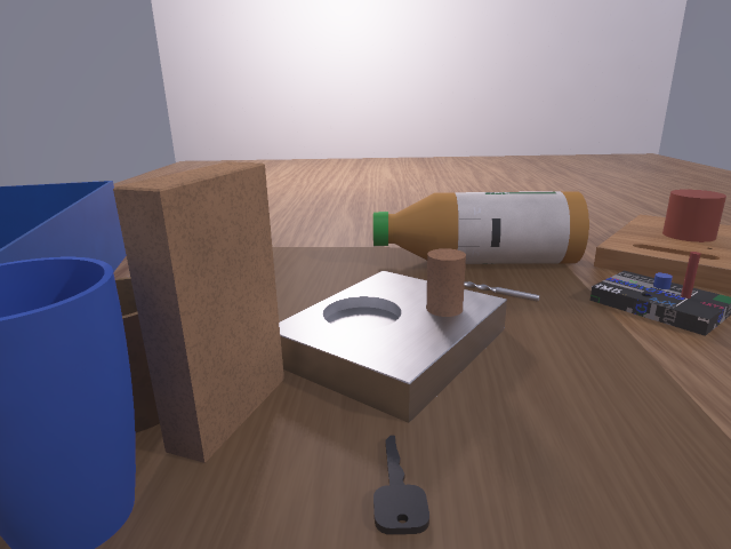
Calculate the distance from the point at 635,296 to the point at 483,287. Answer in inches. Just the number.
4.0
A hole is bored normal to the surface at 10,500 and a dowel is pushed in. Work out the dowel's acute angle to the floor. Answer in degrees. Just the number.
7
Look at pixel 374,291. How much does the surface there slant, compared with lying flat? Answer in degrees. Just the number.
1
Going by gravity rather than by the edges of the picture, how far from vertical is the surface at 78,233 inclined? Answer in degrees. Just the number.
0
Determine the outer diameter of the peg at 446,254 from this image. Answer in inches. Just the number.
0.9
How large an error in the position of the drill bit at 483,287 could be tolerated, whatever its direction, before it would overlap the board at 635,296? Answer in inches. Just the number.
1.4
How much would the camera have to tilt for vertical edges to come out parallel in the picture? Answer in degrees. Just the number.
20
